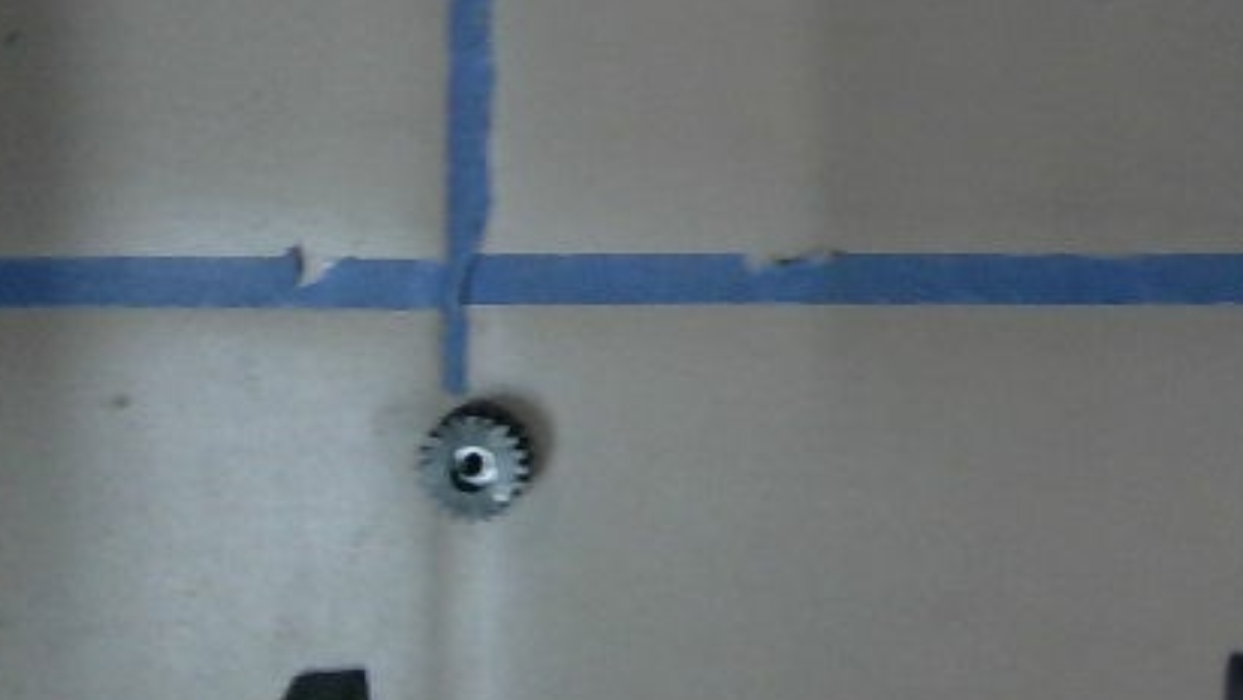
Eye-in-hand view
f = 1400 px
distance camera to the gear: 27.8 centimetres
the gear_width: 2.3 centimetres
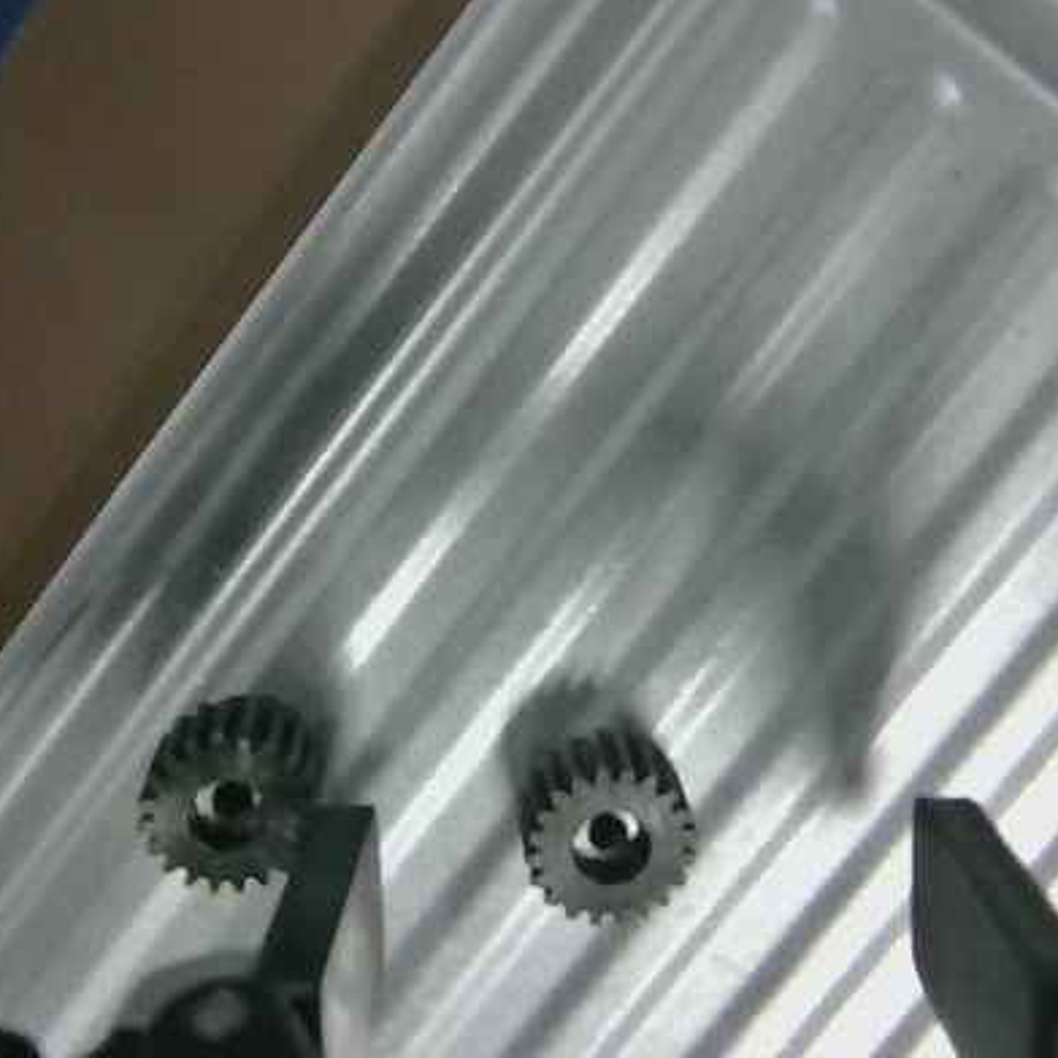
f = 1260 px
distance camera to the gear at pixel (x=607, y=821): 16.0 centimetres
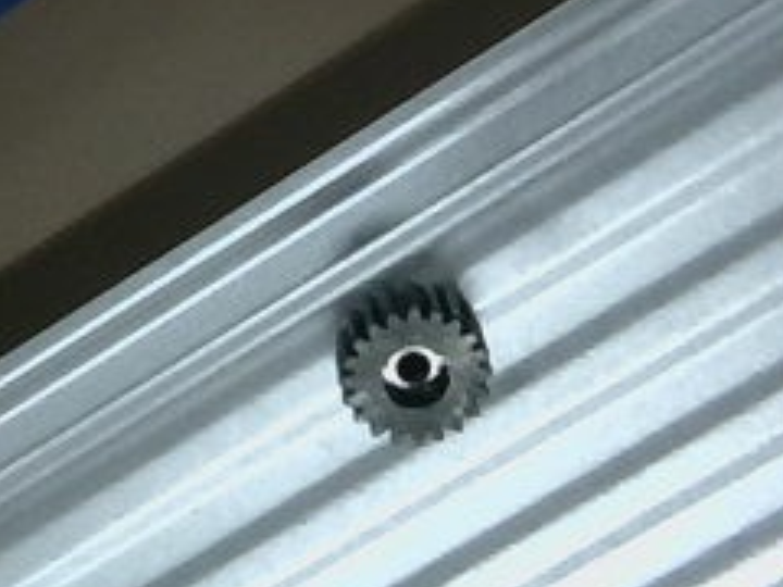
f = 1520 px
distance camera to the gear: 21.6 centimetres
